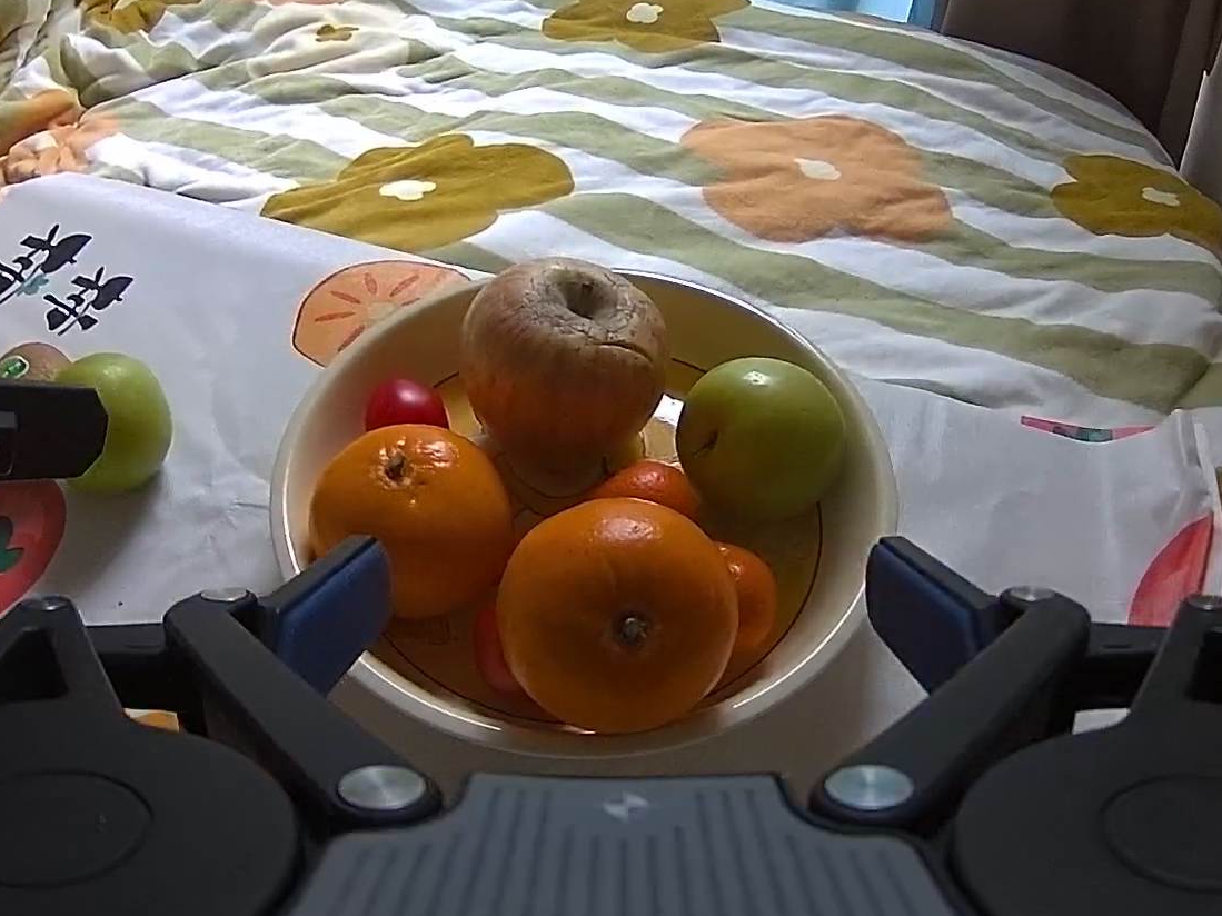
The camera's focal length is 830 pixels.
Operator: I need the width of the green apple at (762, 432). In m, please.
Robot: Approximately 0.05 metres.
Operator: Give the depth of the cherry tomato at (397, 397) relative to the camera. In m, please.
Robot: Approximately 0.29 metres.
